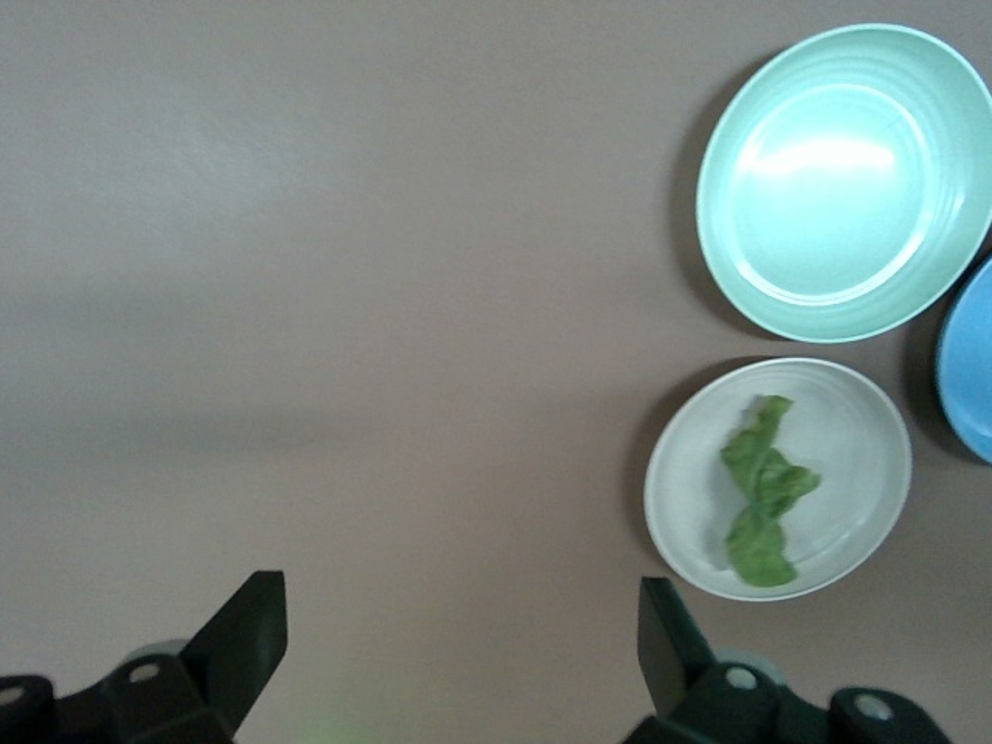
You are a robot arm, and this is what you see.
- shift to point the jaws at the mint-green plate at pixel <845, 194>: Right: 24.4 cm and up: 16.5 cm
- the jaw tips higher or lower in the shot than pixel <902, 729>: Higher
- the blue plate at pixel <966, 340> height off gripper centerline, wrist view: Up: 6.6 cm
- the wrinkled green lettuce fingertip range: 34.6 cm
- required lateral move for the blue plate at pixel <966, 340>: Right
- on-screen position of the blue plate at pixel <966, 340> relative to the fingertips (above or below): Above
